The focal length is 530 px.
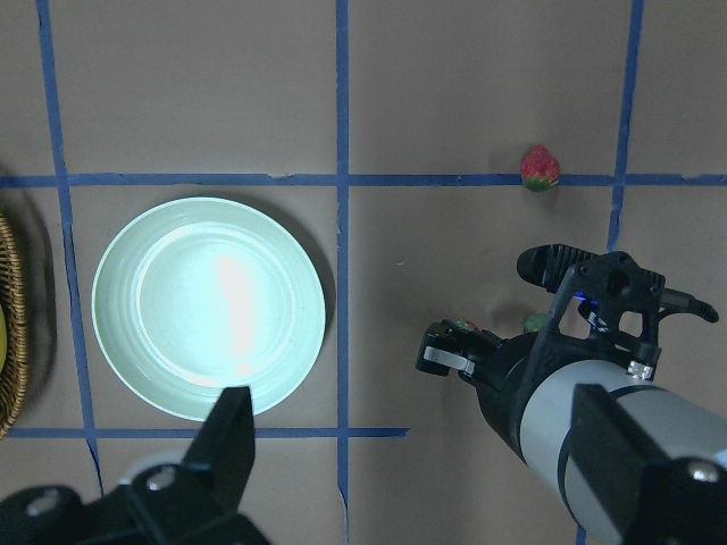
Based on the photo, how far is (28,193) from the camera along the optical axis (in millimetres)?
455

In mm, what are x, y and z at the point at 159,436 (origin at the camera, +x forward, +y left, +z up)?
(506, 203, -159)

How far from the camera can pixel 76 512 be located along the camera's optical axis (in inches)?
3.73

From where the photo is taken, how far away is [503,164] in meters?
0.46

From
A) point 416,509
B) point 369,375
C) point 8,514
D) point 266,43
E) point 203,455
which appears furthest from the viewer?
point 416,509

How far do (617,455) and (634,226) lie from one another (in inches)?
15.86

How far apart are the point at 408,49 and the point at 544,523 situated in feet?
1.54

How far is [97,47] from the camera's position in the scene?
431 millimetres

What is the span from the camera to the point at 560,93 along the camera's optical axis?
1.461 feet

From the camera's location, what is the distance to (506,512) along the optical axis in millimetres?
530

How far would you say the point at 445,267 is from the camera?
0.47m

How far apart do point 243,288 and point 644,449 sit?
0.40m

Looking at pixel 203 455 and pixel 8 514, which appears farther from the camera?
pixel 203 455

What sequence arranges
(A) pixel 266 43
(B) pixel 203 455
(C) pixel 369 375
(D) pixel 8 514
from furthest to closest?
(C) pixel 369 375
(A) pixel 266 43
(B) pixel 203 455
(D) pixel 8 514

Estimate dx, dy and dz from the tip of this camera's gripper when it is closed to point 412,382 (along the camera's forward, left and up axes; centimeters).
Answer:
(33.9, -2.6, -6.6)

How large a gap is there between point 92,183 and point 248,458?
39.7cm

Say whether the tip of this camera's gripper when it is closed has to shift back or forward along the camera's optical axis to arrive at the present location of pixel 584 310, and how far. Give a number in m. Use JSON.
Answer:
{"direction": "forward", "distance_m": 0.143}

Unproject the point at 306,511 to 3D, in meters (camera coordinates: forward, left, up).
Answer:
(0.526, 0.066, -0.239)

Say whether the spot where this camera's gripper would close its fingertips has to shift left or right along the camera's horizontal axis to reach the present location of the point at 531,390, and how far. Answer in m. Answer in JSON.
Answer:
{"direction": "right", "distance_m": 0.073}

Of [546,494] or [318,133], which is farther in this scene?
[546,494]

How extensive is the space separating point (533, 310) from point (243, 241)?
26.7cm

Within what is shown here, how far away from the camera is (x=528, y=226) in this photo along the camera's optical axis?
1.538 feet

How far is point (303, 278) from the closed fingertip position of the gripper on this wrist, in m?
0.31

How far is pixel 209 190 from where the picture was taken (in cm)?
45.7

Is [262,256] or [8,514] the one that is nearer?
[8,514]

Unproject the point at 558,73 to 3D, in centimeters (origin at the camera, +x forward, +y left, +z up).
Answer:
(44.2, -15.4, 16.4)

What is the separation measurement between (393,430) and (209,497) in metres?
0.43
